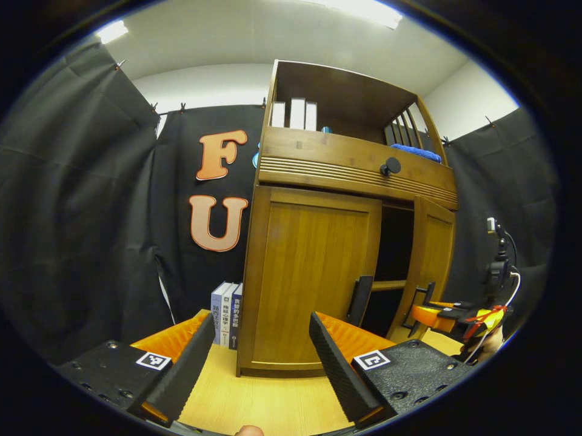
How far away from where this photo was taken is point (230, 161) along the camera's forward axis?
90.4cm

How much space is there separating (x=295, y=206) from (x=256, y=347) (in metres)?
0.354

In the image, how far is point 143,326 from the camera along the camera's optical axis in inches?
23.64

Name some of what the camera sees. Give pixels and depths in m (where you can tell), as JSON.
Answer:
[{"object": "cabinet", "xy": [325, 242], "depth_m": 0.360}, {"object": "counter", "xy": [265, 403]}]

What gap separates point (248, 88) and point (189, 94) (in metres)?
0.435

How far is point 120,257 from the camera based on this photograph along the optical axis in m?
0.583

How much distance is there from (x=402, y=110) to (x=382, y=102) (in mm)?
104

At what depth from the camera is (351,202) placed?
1.207 feet

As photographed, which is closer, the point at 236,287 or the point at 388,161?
the point at 388,161

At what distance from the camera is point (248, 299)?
0.332 metres

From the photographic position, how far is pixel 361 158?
1.268ft

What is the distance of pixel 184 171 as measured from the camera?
2.861ft

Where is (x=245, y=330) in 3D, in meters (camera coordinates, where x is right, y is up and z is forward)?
(-0.085, -0.265, 0.328)

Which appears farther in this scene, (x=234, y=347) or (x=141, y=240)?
(x=141, y=240)

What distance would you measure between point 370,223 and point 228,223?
0.695 m

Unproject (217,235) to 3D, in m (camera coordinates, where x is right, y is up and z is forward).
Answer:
(-0.352, -0.096, 0.886)

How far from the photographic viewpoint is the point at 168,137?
838 mm

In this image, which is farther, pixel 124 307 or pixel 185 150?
pixel 185 150
